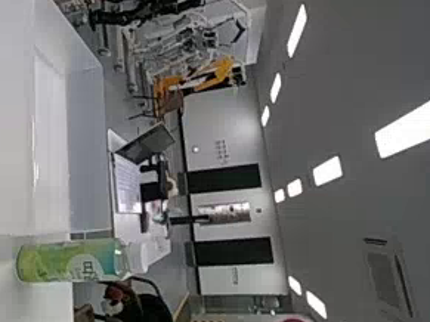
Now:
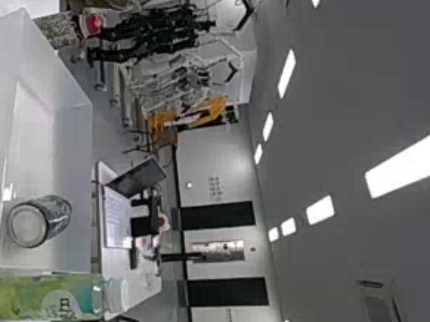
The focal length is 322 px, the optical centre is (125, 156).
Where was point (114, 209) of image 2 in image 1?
[124, 175]
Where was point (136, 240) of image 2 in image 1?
[146, 204]
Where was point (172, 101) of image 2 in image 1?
[177, 64]
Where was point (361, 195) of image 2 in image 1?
[370, 155]
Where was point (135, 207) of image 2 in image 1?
[144, 173]
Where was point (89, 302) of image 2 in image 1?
[111, 264]
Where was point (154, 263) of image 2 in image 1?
[163, 227]
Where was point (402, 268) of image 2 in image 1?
[407, 225]
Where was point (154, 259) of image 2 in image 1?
[163, 222]
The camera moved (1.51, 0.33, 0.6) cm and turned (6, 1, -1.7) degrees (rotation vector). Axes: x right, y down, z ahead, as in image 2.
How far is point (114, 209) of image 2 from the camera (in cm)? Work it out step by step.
Match in image 1: (124, 175)
Lens distortion: small
Without the rotation = (124, 175) rotated by (-6, -1, 1.7) degrees = (117, 209)
Disparity in x = 117 - 114 = 3 px, too small to triangulate
Depth ~ 138.9 cm
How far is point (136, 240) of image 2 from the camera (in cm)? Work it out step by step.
Match in image 1: (146, 204)
Lens distortion: small
Without the rotation = (146, 204) rotated by (-6, -1, 1.7) degrees = (139, 240)
Disparity in x = 139 - 136 = 3 px, too small to triangulate
Depth ~ 168.0 cm
